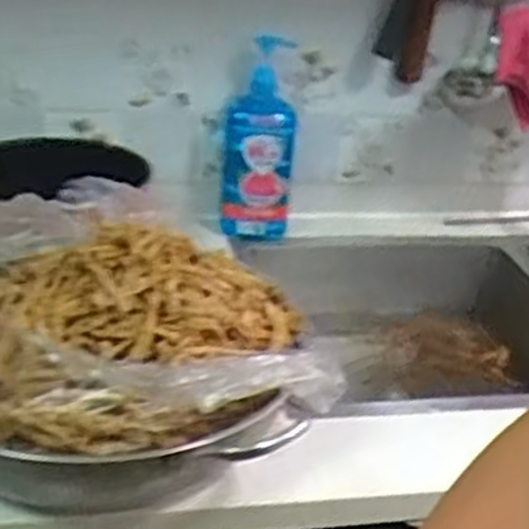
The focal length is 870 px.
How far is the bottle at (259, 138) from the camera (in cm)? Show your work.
Edges: (270, 35), (247, 240)
True span ≈ 26.6 cm
Span in pixels = √((270 - 247)² + (240 - 35)²) = 206 px
Distance = focal length × true span / span in pixels = 870 × 26.6 / 206 = 112.3 cm
